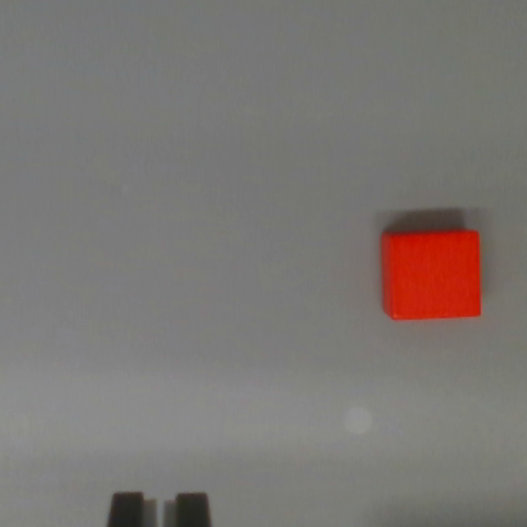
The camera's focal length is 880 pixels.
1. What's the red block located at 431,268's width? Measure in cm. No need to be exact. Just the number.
5
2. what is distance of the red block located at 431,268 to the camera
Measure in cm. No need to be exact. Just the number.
45
